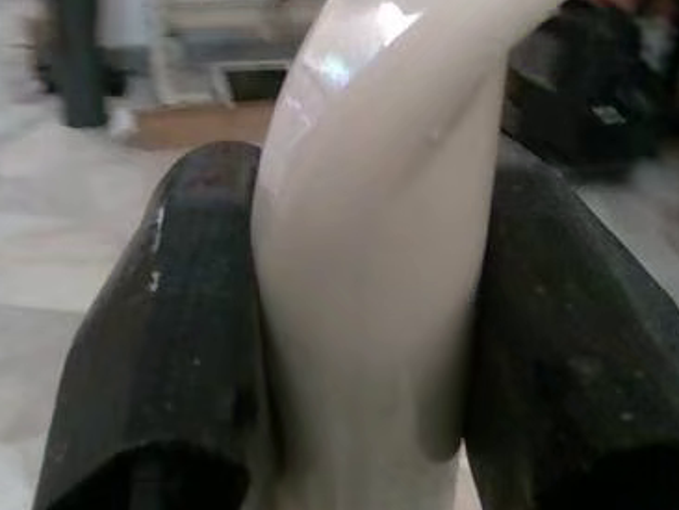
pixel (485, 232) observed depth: 7 cm
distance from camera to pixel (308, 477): 8 cm
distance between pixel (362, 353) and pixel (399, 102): 2 cm
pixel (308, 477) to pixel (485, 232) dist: 3 cm
